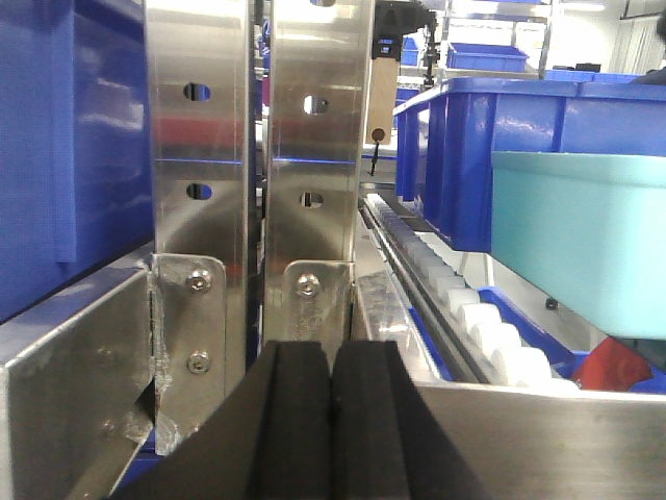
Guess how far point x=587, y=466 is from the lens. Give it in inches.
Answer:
About 7.0 in.
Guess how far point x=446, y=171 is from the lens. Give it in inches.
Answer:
About 22.1 in.
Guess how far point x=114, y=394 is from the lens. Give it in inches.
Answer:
About 9.7 in.
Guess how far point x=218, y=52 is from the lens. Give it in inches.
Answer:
About 9.3 in.
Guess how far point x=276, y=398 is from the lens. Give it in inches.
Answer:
About 3.7 in.
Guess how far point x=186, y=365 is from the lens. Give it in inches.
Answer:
About 11.0 in.
